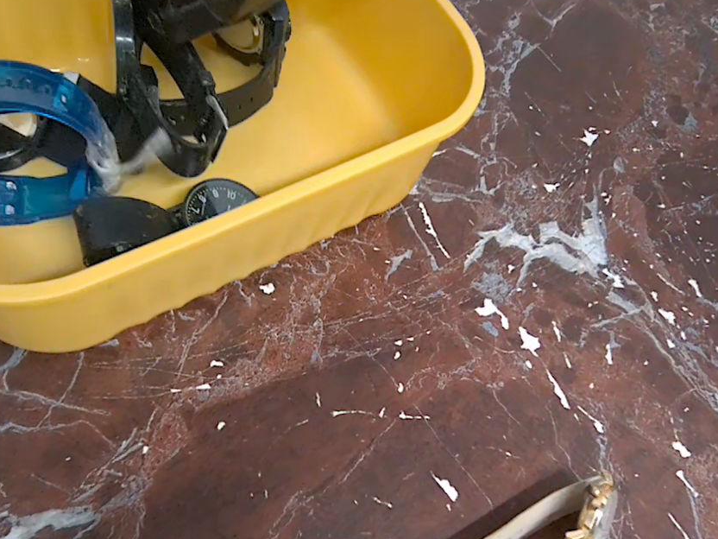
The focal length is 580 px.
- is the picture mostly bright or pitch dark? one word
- bright
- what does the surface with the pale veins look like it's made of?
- reddish-brown marble or similar stone
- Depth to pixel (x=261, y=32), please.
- approximately 28.9 centimetres
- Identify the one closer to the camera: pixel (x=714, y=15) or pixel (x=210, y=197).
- pixel (x=210, y=197)
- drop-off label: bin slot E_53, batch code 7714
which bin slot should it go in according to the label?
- it should go in bin slot E_53.
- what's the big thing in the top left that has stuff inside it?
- a yellow plastic tub
